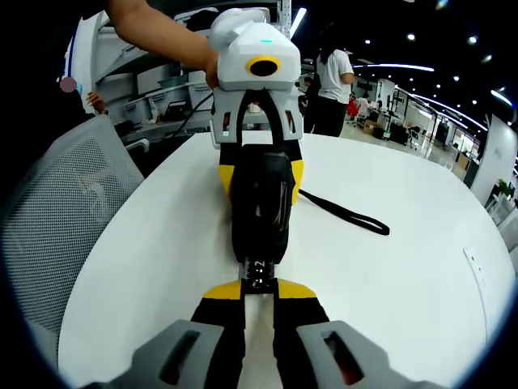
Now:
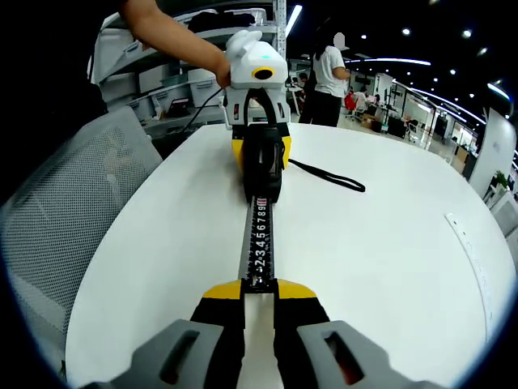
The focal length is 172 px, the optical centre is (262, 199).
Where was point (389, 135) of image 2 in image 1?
[392, 143]
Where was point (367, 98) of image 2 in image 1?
[369, 104]
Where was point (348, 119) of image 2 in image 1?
[350, 125]
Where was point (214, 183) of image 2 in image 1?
[198, 220]
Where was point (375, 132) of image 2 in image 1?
[377, 140]
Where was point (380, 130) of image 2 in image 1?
[381, 136]
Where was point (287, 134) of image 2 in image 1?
[299, 158]
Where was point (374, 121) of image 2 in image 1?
[376, 128]
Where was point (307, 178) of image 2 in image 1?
[318, 214]
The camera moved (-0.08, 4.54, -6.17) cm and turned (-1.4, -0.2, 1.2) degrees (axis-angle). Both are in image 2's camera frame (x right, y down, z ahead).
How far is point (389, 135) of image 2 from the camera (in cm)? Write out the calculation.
Same point in image 1: (392, 143)
Lens distortion: too large to triangulate
Depth ~ 327.9 cm
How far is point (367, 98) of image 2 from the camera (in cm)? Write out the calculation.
Same point in image 1: (369, 104)
Lens distortion: too large to triangulate
Depth ~ 358.6 cm
